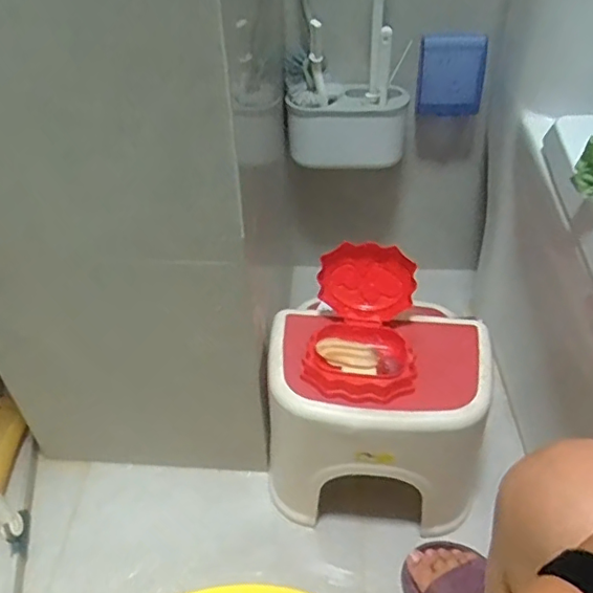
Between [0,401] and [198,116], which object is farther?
[0,401]

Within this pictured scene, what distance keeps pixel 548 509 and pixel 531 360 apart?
609mm

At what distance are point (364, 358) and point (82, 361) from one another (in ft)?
1.105

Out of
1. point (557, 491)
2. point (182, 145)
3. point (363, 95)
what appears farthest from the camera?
point (363, 95)

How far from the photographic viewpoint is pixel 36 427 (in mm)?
840

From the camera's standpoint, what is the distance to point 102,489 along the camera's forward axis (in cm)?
86.5

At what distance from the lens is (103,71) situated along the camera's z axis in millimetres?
467

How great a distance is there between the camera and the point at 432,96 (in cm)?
95.6

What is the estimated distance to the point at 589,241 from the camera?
57.6 centimetres

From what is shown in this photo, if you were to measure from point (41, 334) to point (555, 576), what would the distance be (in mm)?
586

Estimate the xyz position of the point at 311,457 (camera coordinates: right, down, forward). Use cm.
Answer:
(1.8, 19.4, 71.1)

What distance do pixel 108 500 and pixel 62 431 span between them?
0.121m

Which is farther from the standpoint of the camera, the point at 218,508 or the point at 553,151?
the point at 218,508

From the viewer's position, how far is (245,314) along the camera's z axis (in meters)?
0.658

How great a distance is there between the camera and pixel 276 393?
2.311 feet

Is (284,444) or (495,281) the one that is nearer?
(284,444)

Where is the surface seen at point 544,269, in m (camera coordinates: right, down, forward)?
(0.344, -0.037, 0.819)

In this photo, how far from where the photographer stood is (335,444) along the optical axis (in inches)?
27.38

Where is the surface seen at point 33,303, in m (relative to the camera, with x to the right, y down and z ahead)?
(-0.291, 0.008, 0.652)

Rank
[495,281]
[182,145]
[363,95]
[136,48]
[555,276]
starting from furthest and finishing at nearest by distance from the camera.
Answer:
[495,281] > [363,95] > [555,276] > [182,145] > [136,48]

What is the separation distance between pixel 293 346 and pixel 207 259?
198 mm

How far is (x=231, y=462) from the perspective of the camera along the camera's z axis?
886mm

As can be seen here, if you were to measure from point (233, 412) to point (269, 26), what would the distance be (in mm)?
556
